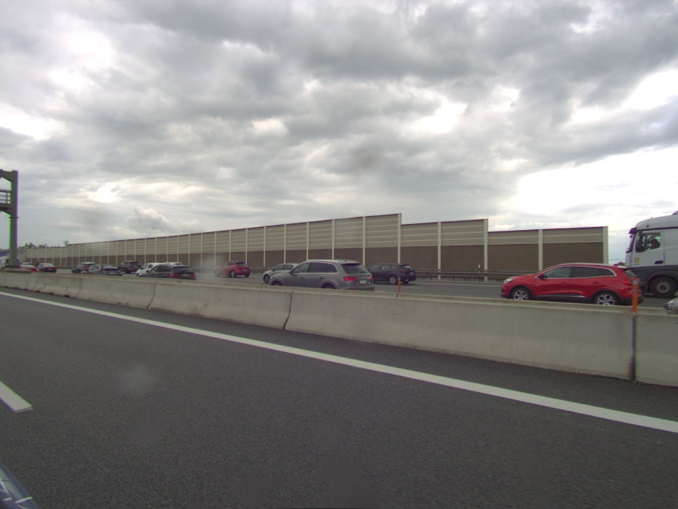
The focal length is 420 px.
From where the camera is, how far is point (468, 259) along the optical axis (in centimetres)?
3485

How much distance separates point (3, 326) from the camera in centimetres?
981

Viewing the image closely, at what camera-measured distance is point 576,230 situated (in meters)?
30.1

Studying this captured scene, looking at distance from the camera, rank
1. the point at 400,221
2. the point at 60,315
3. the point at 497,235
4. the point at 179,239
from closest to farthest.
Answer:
1. the point at 60,315
2. the point at 497,235
3. the point at 400,221
4. the point at 179,239

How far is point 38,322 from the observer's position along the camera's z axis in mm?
10534

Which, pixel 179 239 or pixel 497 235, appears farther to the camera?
pixel 179 239

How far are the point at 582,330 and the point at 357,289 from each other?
10268 millimetres

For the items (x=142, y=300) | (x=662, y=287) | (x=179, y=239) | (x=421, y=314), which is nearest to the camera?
(x=662, y=287)

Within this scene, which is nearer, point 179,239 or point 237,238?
point 237,238

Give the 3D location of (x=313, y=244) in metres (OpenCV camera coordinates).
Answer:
(-2.81, -1.05, 46.47)

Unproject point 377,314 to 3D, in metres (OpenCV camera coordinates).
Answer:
(0.69, 1.04, 7.62)

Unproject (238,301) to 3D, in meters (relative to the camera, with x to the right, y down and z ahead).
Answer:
(-2.43, 1.11, 10.15)

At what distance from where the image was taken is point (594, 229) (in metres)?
29.4

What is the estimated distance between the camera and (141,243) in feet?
256

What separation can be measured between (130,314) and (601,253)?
2913 centimetres

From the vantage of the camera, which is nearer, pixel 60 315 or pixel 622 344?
pixel 622 344

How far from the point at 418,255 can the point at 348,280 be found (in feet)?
75.4

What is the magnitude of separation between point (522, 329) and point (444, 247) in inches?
1219

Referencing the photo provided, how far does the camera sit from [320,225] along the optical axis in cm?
4573

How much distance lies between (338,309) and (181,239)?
6566 cm

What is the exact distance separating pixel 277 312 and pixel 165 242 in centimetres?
6939

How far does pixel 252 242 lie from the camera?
54624 mm

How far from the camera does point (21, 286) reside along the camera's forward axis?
21884 mm
